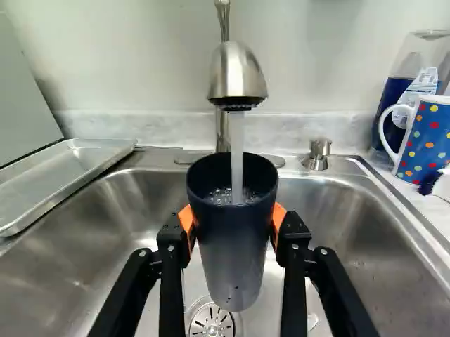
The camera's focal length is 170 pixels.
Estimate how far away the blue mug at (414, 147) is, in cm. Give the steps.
Actual size ≈ 13.6 cm
Opposite edges: (414, 107), (414, 183)
Size in the image = 183 - 107 = 76 px
Depth = focal length * actual size / size in the image = 170 * 13.6 / 76 = 30.4 cm
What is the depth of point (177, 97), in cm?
44.3
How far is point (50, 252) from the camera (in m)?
0.267
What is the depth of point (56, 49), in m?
0.408
